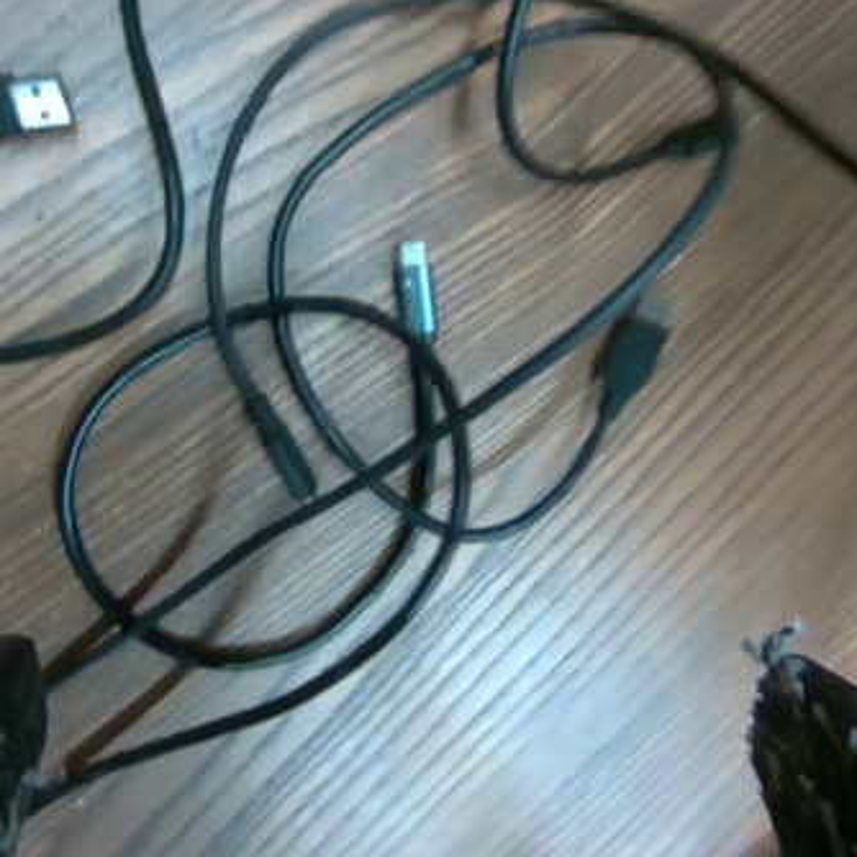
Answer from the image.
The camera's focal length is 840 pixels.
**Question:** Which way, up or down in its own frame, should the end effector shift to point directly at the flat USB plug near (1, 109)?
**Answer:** up

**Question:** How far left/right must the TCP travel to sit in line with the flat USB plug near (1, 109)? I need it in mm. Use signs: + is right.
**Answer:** -105

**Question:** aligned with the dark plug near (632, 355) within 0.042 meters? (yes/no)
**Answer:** No

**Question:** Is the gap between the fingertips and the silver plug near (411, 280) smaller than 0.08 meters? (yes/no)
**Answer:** No

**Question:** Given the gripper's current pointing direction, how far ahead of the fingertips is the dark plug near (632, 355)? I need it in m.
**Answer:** 0.189

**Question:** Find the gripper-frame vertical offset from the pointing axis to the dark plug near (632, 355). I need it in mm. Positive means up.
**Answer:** -40

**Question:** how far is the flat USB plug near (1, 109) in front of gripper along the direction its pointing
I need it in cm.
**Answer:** 15.1

